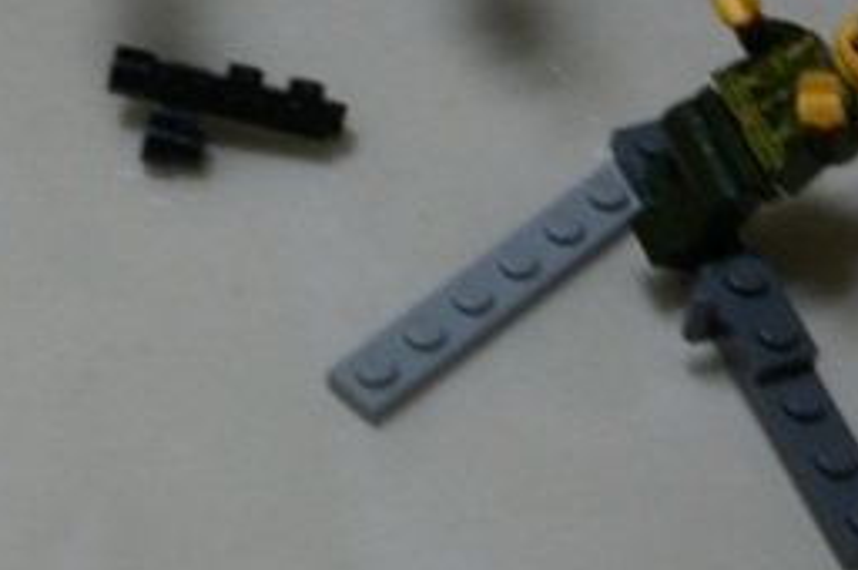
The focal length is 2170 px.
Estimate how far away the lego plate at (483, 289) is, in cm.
26.6
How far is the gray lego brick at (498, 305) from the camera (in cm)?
26.6
